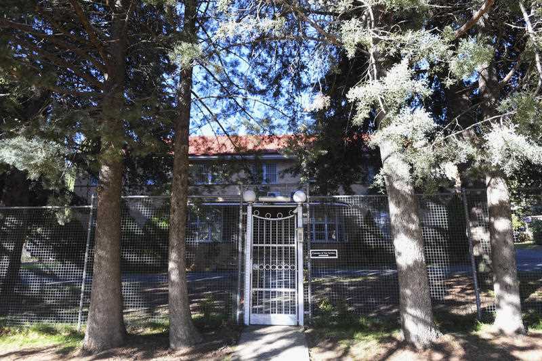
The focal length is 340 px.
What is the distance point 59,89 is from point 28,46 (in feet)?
2.58

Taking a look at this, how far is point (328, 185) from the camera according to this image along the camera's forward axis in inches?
443

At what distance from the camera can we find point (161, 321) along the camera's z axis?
729cm

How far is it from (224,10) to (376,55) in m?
2.75

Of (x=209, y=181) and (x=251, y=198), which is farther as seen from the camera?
(x=209, y=181)

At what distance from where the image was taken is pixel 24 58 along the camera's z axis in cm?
539

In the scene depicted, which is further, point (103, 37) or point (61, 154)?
point (103, 37)

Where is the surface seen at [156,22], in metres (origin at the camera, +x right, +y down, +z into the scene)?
(-2.47, -3.41, 7.29)

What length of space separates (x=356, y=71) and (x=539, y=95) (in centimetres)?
456

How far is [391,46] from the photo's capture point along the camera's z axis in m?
5.60

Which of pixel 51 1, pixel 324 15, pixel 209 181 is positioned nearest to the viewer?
pixel 51 1

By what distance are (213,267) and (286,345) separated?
3.43 meters

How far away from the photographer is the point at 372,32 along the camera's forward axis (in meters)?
5.57

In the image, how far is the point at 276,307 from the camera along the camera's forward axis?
7.21m

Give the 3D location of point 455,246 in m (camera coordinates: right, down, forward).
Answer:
(4.33, 1.56, 7.94)

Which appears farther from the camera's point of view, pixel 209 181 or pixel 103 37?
pixel 209 181

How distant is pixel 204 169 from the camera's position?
359 inches

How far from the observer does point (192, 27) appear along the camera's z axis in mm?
6621

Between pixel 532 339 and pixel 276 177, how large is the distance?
43.0 ft

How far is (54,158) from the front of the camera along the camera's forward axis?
15.2 ft

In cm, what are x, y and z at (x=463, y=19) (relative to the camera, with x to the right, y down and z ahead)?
(396, -330, 695)

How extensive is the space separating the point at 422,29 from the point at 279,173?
554cm

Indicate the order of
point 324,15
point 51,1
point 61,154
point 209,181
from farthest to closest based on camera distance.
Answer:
1. point 209,181
2. point 324,15
3. point 51,1
4. point 61,154
